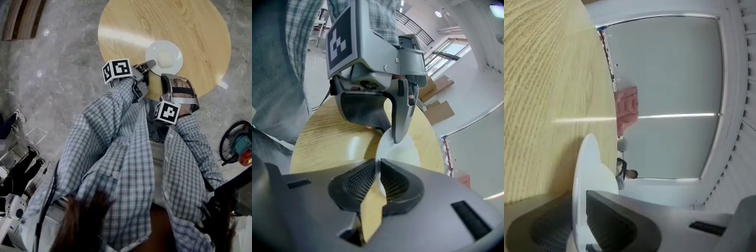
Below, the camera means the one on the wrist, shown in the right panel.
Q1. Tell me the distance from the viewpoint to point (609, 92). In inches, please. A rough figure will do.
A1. 15 in

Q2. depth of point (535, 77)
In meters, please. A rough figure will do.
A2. 0.06 m

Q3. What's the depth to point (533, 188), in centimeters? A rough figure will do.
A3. 5 cm

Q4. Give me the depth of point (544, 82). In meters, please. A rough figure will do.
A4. 0.07 m

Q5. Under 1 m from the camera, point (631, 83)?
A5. No

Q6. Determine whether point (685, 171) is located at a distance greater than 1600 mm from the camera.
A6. Yes

